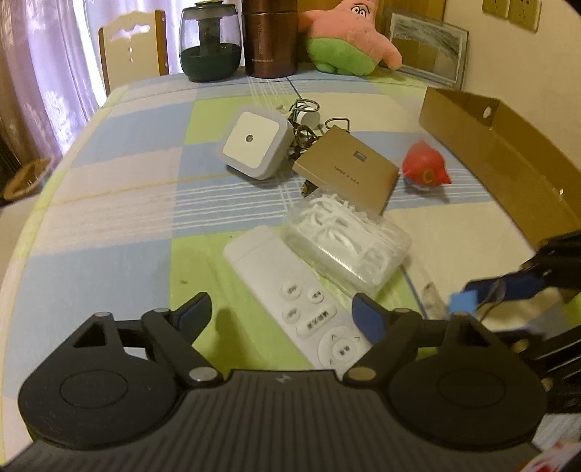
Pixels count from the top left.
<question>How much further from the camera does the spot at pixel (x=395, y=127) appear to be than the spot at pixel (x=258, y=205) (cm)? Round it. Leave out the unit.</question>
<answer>11</answer>
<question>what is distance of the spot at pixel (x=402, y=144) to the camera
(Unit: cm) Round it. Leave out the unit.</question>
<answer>31</answer>
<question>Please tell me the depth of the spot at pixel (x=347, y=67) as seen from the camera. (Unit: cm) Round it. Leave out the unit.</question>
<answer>47</answer>
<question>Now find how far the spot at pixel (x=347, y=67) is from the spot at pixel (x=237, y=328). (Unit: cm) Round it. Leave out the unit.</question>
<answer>52</answer>
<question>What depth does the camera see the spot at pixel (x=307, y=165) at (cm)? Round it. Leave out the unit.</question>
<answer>23</answer>
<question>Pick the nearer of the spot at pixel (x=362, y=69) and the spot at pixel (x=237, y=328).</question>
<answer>spot at pixel (x=237, y=328)</answer>
